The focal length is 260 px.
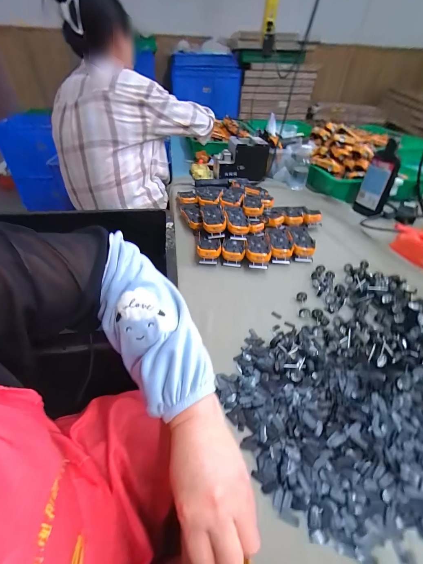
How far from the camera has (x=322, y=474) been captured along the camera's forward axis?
0.290m

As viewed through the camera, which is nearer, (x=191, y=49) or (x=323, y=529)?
(x=323, y=529)

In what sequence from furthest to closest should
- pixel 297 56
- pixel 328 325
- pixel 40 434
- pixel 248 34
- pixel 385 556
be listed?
pixel 297 56
pixel 248 34
pixel 328 325
pixel 385 556
pixel 40 434

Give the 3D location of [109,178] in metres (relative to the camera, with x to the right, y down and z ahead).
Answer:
(-0.327, -0.329, 0.836)

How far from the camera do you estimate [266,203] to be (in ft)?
2.564

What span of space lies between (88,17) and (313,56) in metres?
1.822

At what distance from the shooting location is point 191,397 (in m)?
0.262

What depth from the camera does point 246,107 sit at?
2154mm

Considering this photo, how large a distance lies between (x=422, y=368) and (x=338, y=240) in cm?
39.5

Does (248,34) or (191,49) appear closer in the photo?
(248,34)

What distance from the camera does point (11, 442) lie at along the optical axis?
193mm

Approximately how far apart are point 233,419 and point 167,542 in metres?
0.253

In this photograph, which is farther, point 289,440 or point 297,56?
point 297,56

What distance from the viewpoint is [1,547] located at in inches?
6.49

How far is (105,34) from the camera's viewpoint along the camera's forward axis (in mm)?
777

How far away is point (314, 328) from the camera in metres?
0.442

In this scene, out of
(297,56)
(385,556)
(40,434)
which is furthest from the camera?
(297,56)

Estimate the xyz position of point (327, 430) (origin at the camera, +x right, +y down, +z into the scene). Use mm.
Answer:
(143, 183, 323)

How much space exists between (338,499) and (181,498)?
0.584ft

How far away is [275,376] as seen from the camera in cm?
37.8

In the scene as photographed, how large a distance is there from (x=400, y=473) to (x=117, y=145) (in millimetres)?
950

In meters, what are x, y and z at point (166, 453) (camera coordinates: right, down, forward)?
(-0.068, 0.258, 0.395)

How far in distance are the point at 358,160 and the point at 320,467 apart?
895 millimetres
